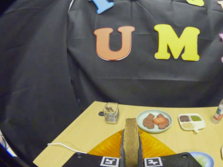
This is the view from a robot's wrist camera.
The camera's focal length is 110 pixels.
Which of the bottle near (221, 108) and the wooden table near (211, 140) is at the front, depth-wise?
The wooden table.
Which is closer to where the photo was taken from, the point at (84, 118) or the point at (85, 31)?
The point at (84, 118).
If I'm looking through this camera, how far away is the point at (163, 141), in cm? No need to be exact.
37 cm.
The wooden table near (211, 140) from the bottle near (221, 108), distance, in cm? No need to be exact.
22 cm.
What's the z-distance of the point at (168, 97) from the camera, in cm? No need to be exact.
74 cm.
